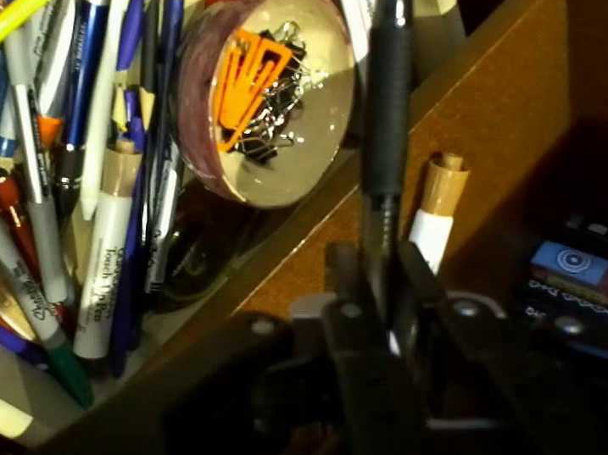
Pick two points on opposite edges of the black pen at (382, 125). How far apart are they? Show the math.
Real size ≈ 1.1 cm
Edges: (364, 124), (408, 127)
Apparent size = √((408 − 364)² + (127 − 124)²) = 44 px
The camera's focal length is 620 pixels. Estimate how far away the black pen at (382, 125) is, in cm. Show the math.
Distance from the camera = focal length × real size ÷ apparent size = 620 × 1.1 ÷ 44 = 15.5 cm
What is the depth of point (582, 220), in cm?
37.8
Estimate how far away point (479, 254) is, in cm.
33.9
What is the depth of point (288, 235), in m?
0.257
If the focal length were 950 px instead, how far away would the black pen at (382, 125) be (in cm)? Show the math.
Distance from the camera = focal length × real size ÷ apparent size = 950 × 1.1 ÷ 44 = 23.8 cm
